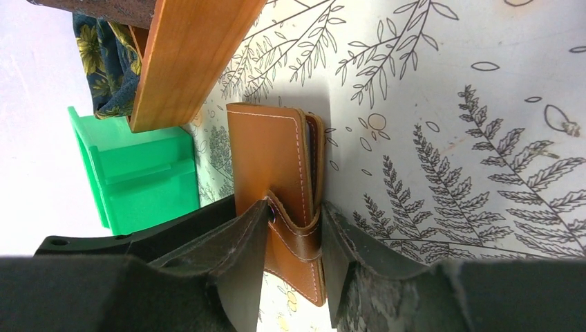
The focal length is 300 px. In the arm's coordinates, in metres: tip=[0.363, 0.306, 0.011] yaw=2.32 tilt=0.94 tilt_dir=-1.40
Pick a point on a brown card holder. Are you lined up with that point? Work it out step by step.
Brown card holder: at (277, 137)
Where the gripper would land if it went straight down: (294, 206)
Gap right in the picture ≈ -0.006 m
Gap up in the picture ≈ 0.035 m
Picture right, in the arm's axes = (cos(yaw), sin(yaw)) = (cos(2.32), sin(2.32)) = (-0.681, 0.732)
Picture up, in the arm's axes = (-sin(yaw), cos(yaw)) = (-0.732, -0.681)
Move = gap right * picture right + gap up * picture up = -0.006 * (-0.681, 0.732) + 0.035 * (-0.732, -0.681) = (-0.022, -0.028) m
Goal = tip + move = (0.363, 0.306) + (-0.022, -0.028) = (0.341, 0.278) m
Length of the move = sqrt((-0.022)^2 + (-0.028)^2) = 0.036 m
Lined up (within 0.02 m)? 0.036 >= 0.02, so no
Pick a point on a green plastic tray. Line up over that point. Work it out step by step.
Green plastic tray: at (139, 164)
Where the gripper would land if it went straight down: (294, 206)
Gap right in the picture ≈ -0.150 m
Gap up in the picture ≈ -0.015 m, after correcting for the viewing angle (in raw pixels, the point is above the landing spot)
Picture right, in the arm's axes = (cos(yaw), sin(yaw)) = (cos(2.32), sin(2.32)) = (-0.681, 0.732)
Picture up, in the arm's axes = (-sin(yaw), cos(yaw)) = (-0.732, -0.681)
Move = gap right * picture right + gap up * picture up = -0.150 * (-0.681, 0.732) + (-0.015) * (-0.732, -0.681) = (0.113, -0.100) m
Goal = tip + move = (0.363, 0.306) + (0.113, -0.100) = (0.476, 0.206) m
Length of the move = sqrt(0.113^2 + (-0.100)^2) = 0.151 m
Lined up before moving (within 0.02 m)? 0.151 >= 0.02, so no
